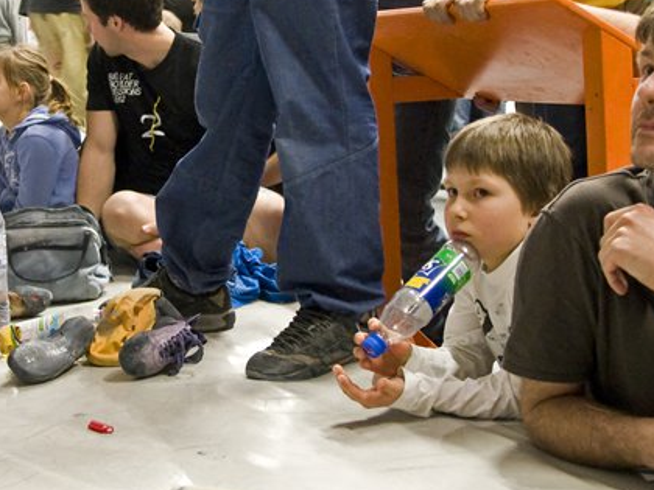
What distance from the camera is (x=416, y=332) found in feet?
7.59

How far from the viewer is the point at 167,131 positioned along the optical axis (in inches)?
140

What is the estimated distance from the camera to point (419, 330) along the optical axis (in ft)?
7.96

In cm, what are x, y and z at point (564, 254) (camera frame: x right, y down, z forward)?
(33, 1, 170)

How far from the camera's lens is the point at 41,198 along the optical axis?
355cm

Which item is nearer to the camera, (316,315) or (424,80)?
(316,315)

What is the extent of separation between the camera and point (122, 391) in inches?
89.0

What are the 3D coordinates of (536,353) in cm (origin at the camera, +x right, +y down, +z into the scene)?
(30, 16, 174)

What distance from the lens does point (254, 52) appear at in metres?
2.49

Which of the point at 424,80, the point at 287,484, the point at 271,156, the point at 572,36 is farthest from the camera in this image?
the point at 271,156

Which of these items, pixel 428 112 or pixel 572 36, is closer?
pixel 572 36

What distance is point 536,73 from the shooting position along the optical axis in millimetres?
2403

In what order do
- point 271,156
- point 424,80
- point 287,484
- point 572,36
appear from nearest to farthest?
point 287,484 → point 572,36 → point 424,80 → point 271,156

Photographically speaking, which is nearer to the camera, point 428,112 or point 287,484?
point 287,484

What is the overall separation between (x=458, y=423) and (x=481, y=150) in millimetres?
490

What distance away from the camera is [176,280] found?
8.94 ft

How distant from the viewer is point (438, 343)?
8.66 feet

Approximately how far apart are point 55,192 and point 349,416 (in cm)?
180

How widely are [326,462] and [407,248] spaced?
1.41 m

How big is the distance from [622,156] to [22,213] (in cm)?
189

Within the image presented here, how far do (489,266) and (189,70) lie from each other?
1.62 metres

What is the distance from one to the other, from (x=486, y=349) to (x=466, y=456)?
1.23 feet

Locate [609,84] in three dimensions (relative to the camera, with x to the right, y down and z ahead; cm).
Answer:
(47, -27, 206)
